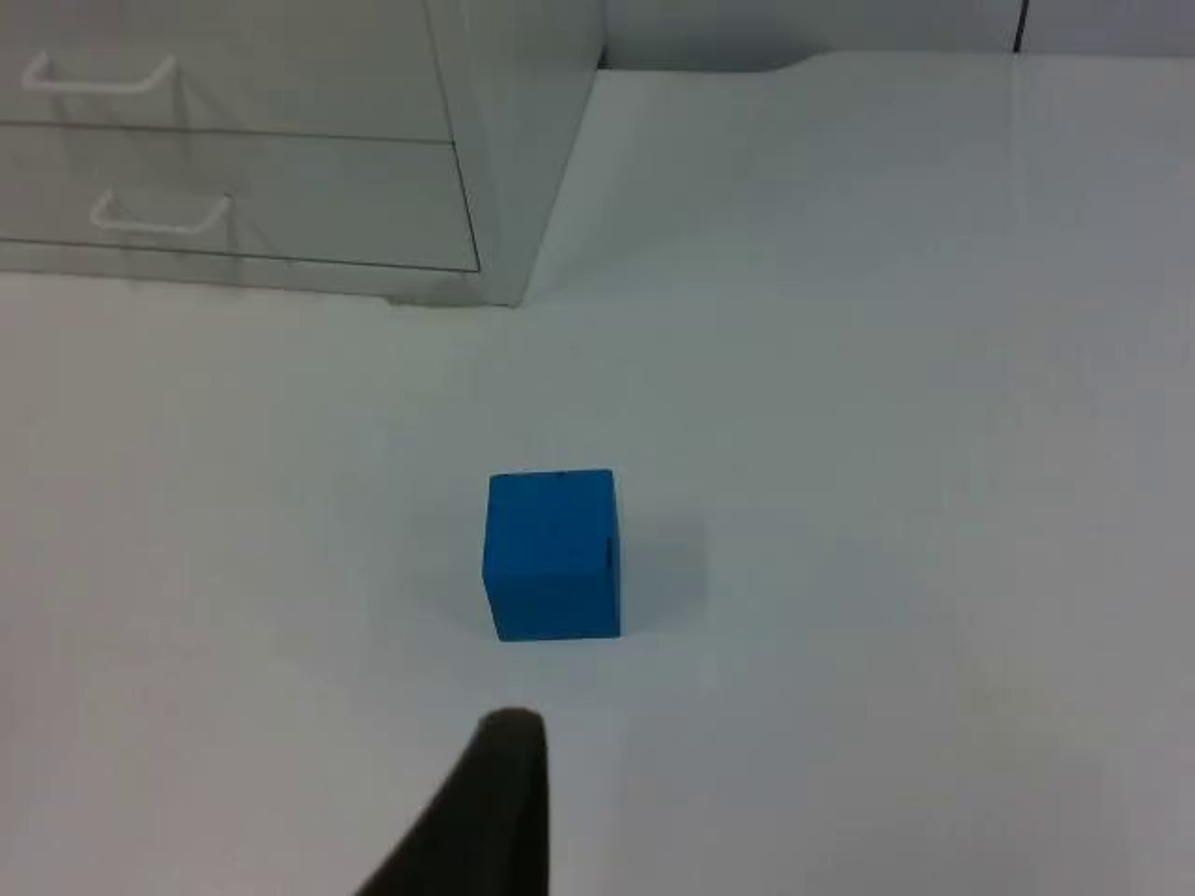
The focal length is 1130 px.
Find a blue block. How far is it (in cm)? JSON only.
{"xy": [555, 553], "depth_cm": 41.8}
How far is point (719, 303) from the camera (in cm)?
57.2
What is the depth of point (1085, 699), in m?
0.416
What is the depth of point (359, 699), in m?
0.438
